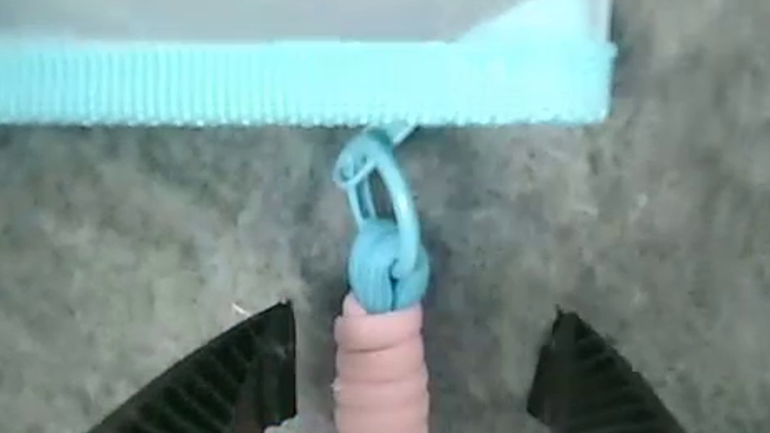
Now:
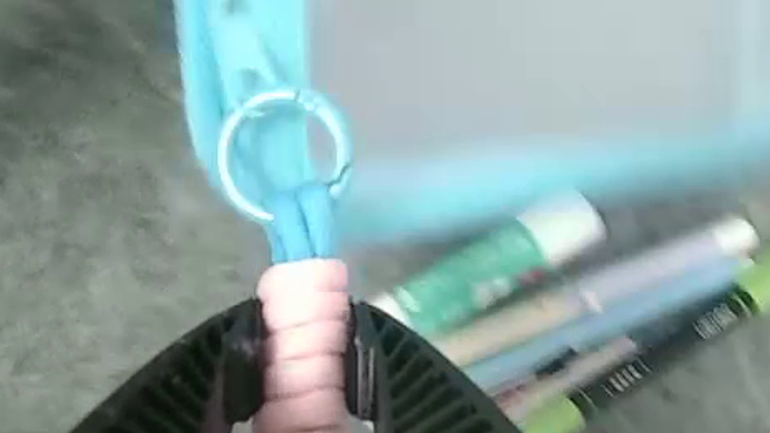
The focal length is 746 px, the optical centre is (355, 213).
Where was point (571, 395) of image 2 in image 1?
out of view
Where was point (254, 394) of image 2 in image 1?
on the gripper
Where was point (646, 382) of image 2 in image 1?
out of view
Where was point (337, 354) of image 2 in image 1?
moved
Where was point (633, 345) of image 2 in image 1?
out of view
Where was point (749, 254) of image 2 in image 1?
out of view
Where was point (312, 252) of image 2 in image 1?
moved
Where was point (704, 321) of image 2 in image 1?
out of view
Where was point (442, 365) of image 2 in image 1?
on the gripper
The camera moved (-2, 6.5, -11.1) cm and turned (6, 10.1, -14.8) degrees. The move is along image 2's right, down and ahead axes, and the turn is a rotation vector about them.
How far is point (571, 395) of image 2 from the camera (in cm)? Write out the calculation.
In image 1: out of view, so can't triangulate
Depth by eye ≈ 25.9 cm
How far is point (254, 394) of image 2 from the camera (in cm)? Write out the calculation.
In image 1: it moves with the camera, so can't triangulate
Depth by eye ≈ 12.3 cm
